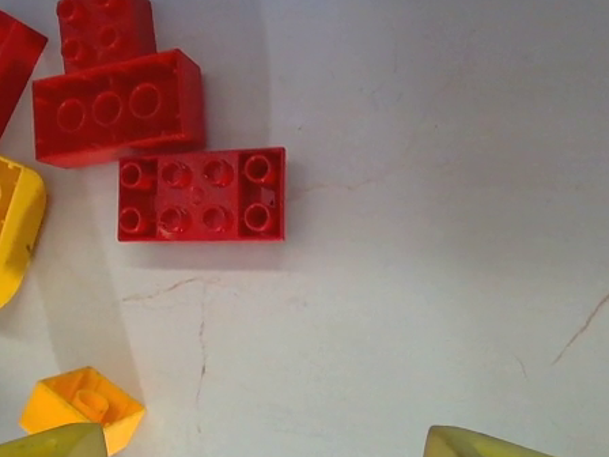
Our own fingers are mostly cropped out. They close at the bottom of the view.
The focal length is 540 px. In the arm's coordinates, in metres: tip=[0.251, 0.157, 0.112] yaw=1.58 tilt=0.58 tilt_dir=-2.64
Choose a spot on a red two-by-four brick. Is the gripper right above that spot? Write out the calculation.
Red two-by-four brick: pixel (201, 195)
Where the gripper would land: (348, 366)
Gap right in the image ≈ -0.047 m
Gap up in the image ≈ 0.059 m
Image right, in the arm's axes = (cos(yaw), sin(yaw)) = (cos(1.58), sin(1.58)) = (-0.009, 1.000)
Image up, in the arm's axes = (-sin(yaw), cos(yaw)) = (-1.000, -0.009)
Move = gap right × image right + gap up × image up = -0.047 × (-0.009, 1.000) + 0.059 × (-1.000, -0.009) = (-0.059, -0.048) m
Goal = tip + move = (0.251, 0.157) + (-0.059, -0.048) = (0.192, 0.109) m
Distance to move = √((-0.059)² + (-0.048)²) = 0.076 m
Lined up (within 0.02 m)? 0.076 ≥ 0.02, so no
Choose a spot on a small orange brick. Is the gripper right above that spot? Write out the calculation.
Small orange brick: pixel (78, 396)
Where the gripper would land: (348, 366)
Gap right in the image ≈ -0.096 m
Gap up in the image ≈ -0.013 m
Image right, in the arm's axes = (cos(yaw), sin(yaw)) = (cos(1.58), sin(1.58)) = (-0.009, 1.000)
Image up, in the arm's axes = (-sin(yaw), cos(yaw)) = (-1.000, -0.009)
Move = gap right × image right + gap up × image up = -0.096 × (-0.009, 1.000) + (-0.013) × (-1.000, -0.009) = (0.014, -0.096) m
Goal = tip + move = (0.251, 0.157) + (0.014, -0.096) = (0.265, 0.061) m
Distance to move = √(0.014² + (-0.096)²) = 0.097 m
Lined up (within 0.02 m)? 0.097 ≥ 0.02, so no
